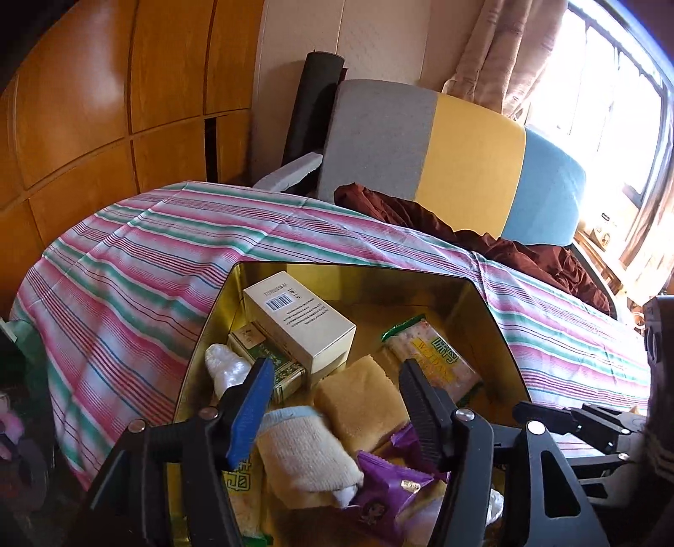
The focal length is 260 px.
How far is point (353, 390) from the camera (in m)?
0.18
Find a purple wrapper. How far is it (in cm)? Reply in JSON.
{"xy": [389, 489], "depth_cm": 12.4}
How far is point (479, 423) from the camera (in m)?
0.07
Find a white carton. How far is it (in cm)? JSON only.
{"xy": [310, 329], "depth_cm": 20.5}
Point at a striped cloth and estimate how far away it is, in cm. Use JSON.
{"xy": [118, 298], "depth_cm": 25.2}
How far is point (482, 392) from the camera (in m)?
0.23
